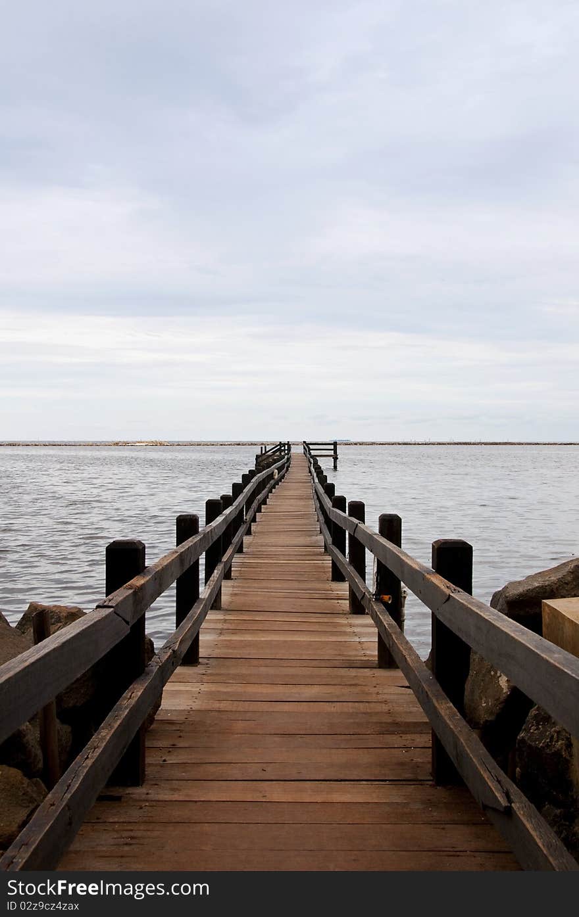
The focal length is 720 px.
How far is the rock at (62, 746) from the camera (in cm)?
430.1
